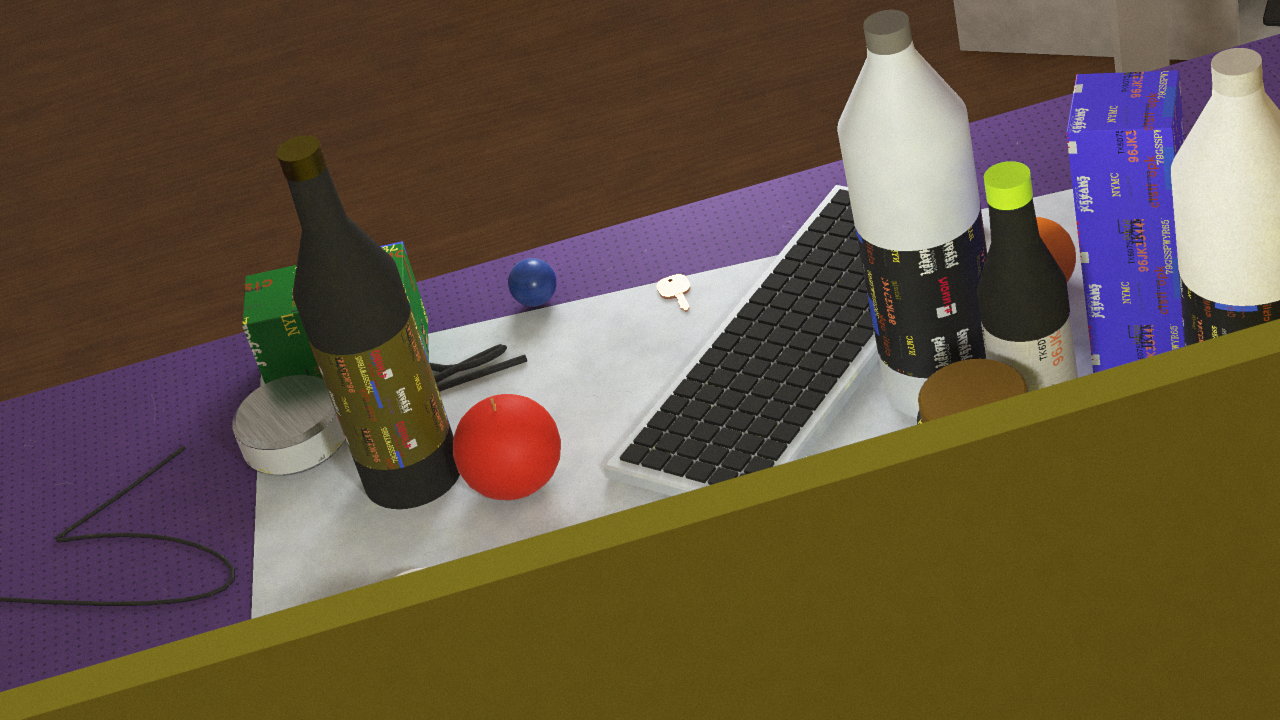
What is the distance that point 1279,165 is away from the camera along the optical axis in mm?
1485

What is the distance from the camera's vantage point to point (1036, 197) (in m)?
1.927

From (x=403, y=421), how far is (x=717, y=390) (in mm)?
235

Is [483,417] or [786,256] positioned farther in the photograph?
[786,256]

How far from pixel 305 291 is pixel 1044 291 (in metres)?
0.506

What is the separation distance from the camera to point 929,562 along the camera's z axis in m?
1.052

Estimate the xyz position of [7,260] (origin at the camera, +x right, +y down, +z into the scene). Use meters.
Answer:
(-0.948, -0.149, 3.628)

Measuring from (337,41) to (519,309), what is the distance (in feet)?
6.800

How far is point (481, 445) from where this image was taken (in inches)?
68.09

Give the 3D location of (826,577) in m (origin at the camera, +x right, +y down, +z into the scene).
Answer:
(0.081, 0.094, 1.046)

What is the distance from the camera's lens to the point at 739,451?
5.720ft

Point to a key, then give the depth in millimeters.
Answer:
(675, 289), 1925 millimeters

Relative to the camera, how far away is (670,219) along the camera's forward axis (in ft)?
6.589

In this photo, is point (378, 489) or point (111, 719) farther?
point (378, 489)

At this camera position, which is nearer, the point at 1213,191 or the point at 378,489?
the point at 1213,191

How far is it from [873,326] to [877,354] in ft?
0.232

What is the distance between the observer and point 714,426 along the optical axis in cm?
176.5

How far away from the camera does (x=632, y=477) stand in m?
1.751
